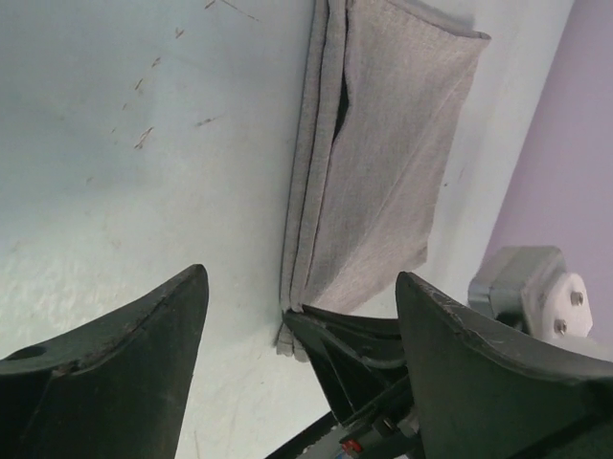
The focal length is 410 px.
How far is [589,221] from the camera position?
735 mm

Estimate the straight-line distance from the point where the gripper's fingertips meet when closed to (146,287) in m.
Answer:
0.082

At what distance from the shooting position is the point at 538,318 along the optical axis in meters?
0.141

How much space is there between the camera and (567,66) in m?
0.743

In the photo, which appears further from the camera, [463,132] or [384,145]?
[463,132]

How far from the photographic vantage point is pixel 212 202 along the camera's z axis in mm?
204

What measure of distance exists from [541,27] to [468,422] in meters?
0.674

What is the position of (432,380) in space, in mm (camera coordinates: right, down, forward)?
(33, 40, 108)

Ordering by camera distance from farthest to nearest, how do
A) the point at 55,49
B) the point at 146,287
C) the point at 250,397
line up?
the point at 250,397 > the point at 146,287 > the point at 55,49

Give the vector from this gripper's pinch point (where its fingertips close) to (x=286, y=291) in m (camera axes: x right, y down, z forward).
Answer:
(-0.011, 0.022, 0.122)

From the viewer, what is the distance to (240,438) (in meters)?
0.302

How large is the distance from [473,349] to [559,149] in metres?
0.823

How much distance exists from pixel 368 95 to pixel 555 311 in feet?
0.608

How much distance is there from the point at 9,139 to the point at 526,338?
0.154 m

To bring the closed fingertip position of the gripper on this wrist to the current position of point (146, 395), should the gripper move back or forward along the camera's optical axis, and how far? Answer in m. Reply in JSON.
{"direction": "back", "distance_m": 0.058}

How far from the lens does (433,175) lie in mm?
424

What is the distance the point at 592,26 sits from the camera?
2.360ft

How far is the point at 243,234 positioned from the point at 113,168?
0.282 feet

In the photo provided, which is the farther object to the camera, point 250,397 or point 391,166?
point 391,166

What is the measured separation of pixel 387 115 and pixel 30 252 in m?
0.244

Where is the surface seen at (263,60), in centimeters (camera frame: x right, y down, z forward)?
(-2.1, -8.2, 20.0)

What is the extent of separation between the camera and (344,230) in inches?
11.83

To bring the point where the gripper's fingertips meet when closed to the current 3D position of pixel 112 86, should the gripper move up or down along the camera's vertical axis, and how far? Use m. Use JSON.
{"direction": "up", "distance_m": 0.070}

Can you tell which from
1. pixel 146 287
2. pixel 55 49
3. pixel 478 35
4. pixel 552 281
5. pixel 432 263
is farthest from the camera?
pixel 432 263

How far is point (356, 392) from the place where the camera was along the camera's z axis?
0.800 ft

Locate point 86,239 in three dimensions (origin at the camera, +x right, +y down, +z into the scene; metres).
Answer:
(-0.085, 0.004, 0.158)

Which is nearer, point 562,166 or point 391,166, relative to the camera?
point 391,166
